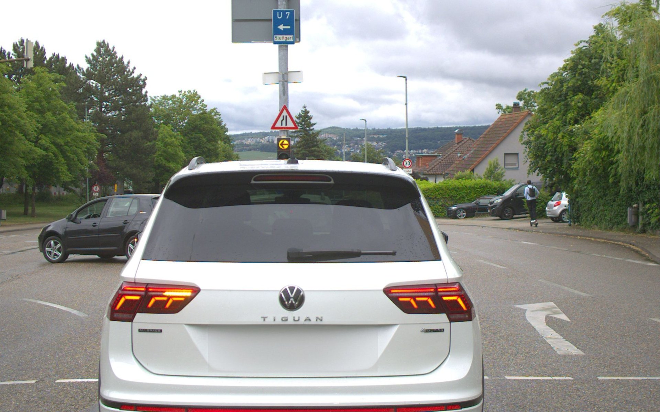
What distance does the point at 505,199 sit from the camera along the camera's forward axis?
204 ft

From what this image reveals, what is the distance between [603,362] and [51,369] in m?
4.81

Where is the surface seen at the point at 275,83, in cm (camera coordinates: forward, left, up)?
(3413, 152, 341)

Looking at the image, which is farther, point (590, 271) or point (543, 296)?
point (590, 271)

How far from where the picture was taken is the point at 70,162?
260ft

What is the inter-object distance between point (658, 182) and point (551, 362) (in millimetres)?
28829

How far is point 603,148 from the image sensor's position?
3943cm

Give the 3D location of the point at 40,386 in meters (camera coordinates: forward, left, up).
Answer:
(9.26, 2.26, -1.45)

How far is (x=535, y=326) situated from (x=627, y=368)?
9.30ft

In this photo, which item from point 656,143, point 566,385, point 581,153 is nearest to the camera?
point 566,385

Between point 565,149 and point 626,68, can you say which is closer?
point 626,68

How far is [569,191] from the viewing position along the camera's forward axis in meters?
48.5

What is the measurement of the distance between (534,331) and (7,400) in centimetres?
591

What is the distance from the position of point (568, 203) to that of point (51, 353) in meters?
45.3

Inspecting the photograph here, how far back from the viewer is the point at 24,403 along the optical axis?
8.30 m

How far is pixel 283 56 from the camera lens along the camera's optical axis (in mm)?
33835

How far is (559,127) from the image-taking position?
46.9 m

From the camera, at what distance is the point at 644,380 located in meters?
9.42

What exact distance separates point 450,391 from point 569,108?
42.7 metres

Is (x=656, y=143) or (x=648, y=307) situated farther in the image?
(x=656, y=143)

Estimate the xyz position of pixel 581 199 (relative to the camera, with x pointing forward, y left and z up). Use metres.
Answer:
(47.73, -10.28, 0.11)

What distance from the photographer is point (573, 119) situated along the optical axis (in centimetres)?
4610

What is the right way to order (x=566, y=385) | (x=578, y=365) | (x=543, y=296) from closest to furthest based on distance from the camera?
1. (x=566, y=385)
2. (x=578, y=365)
3. (x=543, y=296)
